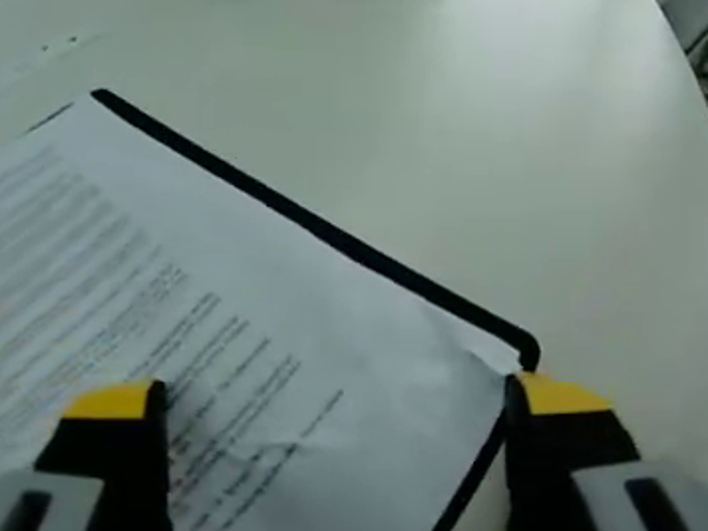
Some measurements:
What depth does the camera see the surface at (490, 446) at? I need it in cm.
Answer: Close to 13.6 centimeters.
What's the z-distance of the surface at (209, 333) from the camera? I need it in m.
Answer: Around 0.142 meters.
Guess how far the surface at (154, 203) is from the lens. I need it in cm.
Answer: I'd say 17.7 centimeters.
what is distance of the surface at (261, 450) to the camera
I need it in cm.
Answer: Its depth is about 12.0 centimeters.
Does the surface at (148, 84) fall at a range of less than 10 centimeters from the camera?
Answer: No.
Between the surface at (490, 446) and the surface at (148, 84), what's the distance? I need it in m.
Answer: approx 0.299 meters
